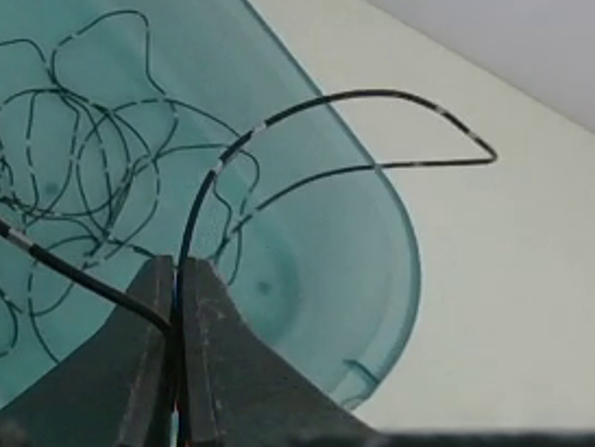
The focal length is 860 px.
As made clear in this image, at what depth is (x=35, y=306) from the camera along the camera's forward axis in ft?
1.485

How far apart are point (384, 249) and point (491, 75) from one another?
0.674ft

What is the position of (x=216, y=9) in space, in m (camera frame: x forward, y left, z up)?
(0.463, 0.045, 0.117)

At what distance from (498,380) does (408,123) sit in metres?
0.169

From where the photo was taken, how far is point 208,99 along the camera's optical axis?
0.491 m

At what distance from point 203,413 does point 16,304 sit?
0.394 meters

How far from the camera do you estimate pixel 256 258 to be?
19.92 inches

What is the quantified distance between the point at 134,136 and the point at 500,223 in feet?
0.794

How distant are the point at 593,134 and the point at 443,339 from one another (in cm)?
18.9

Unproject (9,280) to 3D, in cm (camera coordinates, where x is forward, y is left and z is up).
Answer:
(45.1, 15.6, -3.1)

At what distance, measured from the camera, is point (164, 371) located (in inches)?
3.78

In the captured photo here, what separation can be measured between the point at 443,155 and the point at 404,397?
0.516 ft

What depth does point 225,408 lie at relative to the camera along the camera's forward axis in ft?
0.273

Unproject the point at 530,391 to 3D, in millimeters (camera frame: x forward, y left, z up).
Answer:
(547, -140, -101)

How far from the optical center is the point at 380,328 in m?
0.436

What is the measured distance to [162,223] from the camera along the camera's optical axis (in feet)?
1.601

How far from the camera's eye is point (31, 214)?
462 millimetres

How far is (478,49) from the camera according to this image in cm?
57.5
